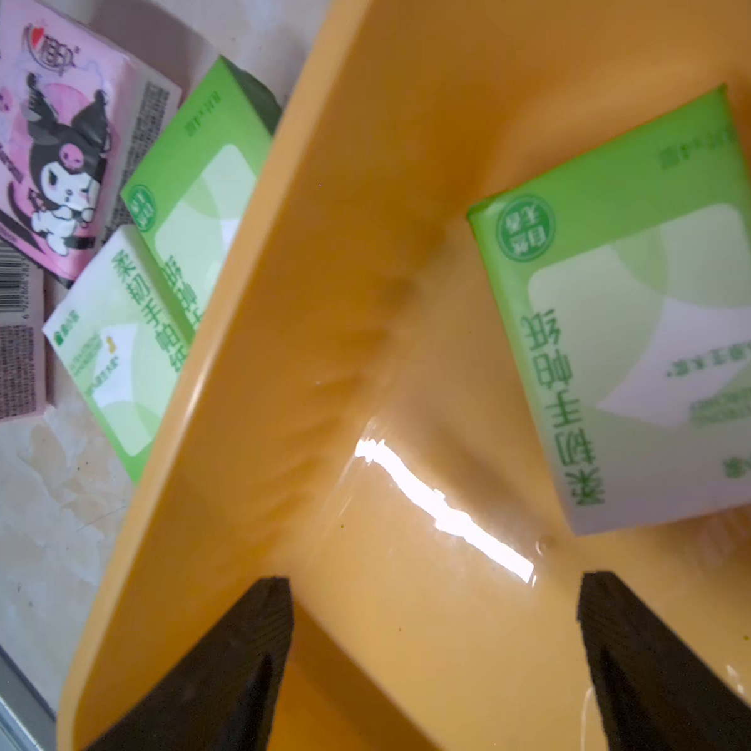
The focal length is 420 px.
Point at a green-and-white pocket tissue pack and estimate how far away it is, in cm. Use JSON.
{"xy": [624, 248], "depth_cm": 8.4}
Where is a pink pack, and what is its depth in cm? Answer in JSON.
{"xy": [77, 107], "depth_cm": 13.2}
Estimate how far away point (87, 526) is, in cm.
19.4
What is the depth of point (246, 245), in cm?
7.1
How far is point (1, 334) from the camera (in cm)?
16.5
